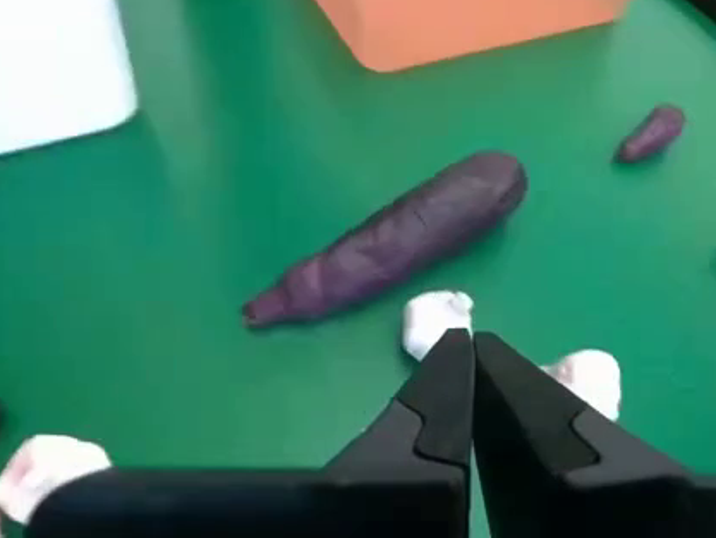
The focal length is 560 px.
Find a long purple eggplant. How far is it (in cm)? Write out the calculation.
Location: (461, 203)
Opposite edges: (272, 324), (521, 165)
Span in pixels = √((521 - 272)² + (324 - 165)²) = 295 px
Real span ≈ 15.1 cm
Distance from the camera = focal length · real span / span in pixels = 560 · 15.1 / 295 = 28.7 cm
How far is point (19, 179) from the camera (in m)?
0.304
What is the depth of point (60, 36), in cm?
27.9
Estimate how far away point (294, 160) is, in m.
0.333
